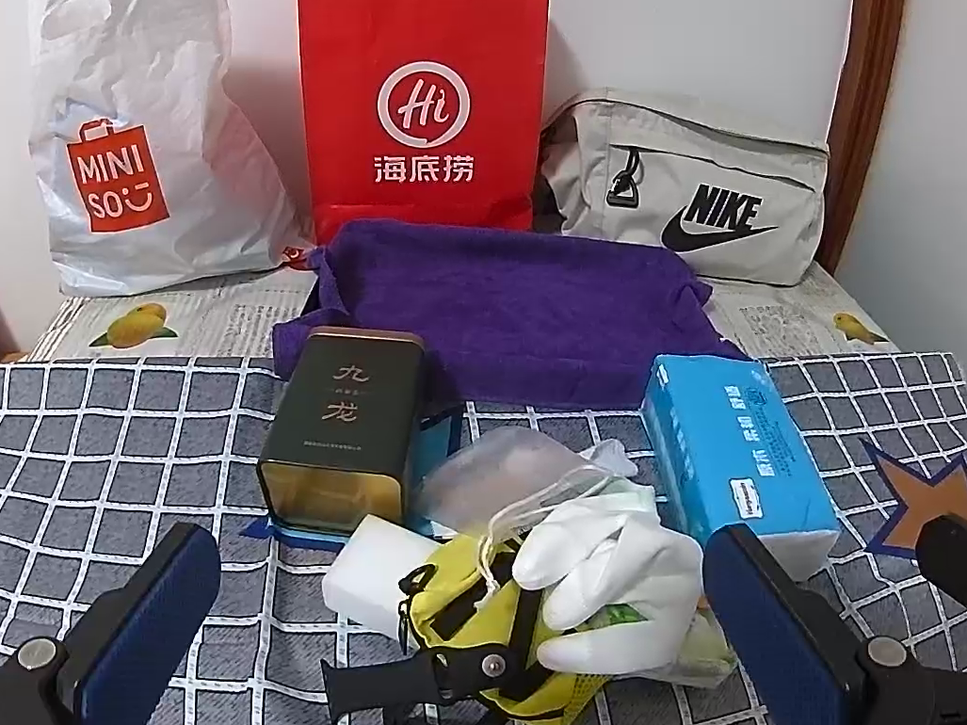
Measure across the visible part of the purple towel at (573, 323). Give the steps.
Actual size ≈ 33.6 cm
Endpoints: (319, 300), (722, 338)
Size in the image = √((722 - 319)² + (338 - 300)²) = 405 px
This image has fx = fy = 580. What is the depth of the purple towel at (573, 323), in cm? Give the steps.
Distance = focal length · actual size / size in the image = 580 · 33.6 / 405 = 48.1 cm
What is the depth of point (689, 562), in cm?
22.6
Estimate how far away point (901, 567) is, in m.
0.30
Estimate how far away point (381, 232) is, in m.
0.56
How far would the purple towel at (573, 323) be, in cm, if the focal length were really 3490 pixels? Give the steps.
Distance = focal length · actual size / size in the image = 3490 · 33.6 / 405 = 289.5 cm
